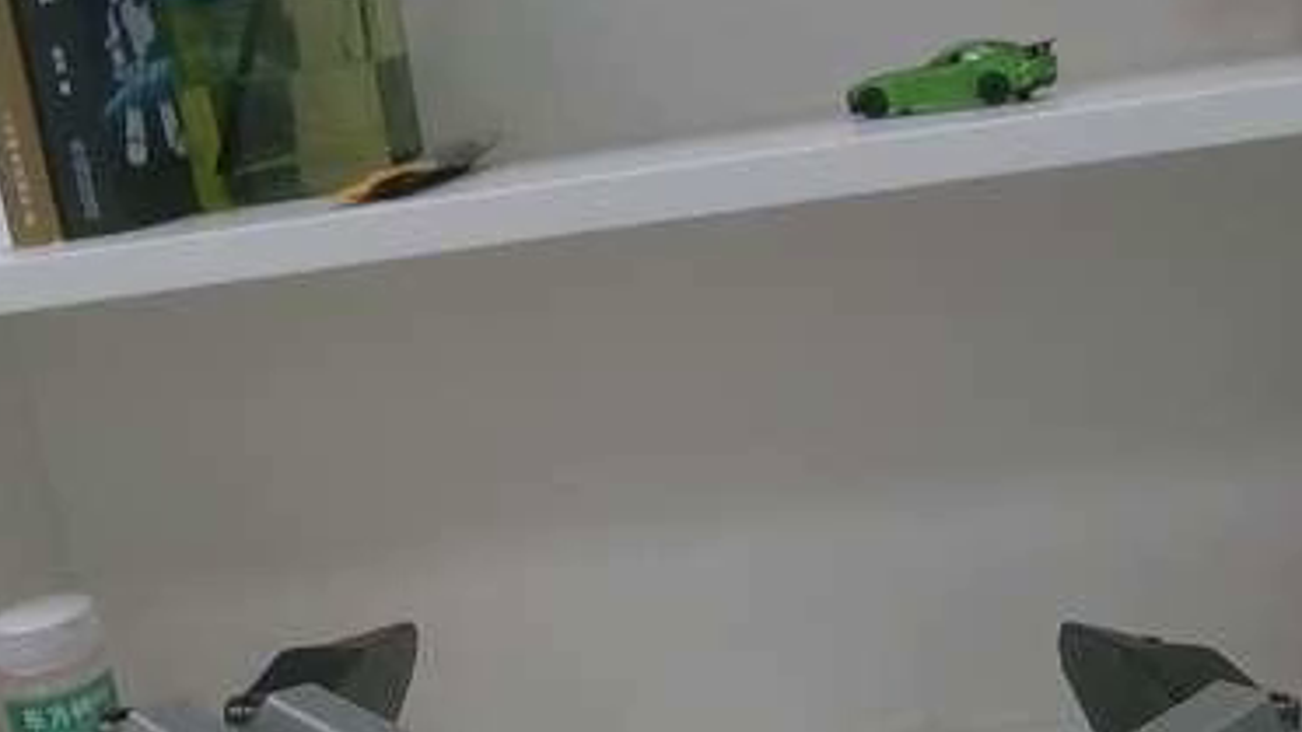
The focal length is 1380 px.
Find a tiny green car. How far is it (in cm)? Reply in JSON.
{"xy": [981, 71], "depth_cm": 52.0}
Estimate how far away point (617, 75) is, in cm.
69.0
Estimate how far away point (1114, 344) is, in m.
0.71
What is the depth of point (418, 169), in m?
0.53
